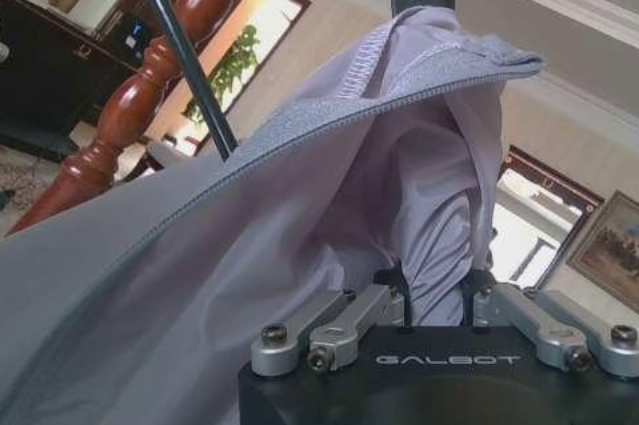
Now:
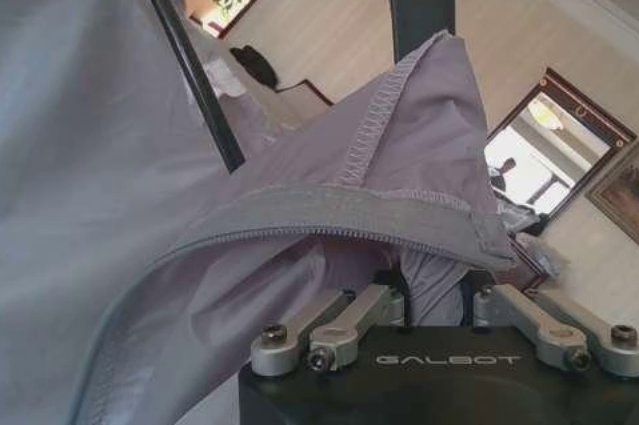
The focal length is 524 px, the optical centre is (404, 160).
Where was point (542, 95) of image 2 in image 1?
[510, 171]
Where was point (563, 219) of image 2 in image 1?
[549, 289]
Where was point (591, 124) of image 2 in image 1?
[560, 193]
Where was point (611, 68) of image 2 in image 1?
[569, 138]
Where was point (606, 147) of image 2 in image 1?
[579, 212]
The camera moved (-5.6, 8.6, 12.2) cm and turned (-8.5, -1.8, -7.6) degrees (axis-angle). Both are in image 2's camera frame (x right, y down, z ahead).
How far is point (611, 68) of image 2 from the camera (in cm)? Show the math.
In image 1: (569, 138)
Lens distortion: small
Without the rotation = (569, 138) rotated by (8.5, 1.8, 7.6) degrees = (597, 83)
Disparity in y = 83 − 68 = 15 px
Pixels from centre = 83 − 160 = -77 px
Depth = (focal length × move down − pixels from centre × move ahead) / disparity = (524 × 8.6 − (-77) × 12.2) / 15 = (4506.4 − (-939.4)) / 15 = 5445.8 / 15 = 363.1 cm
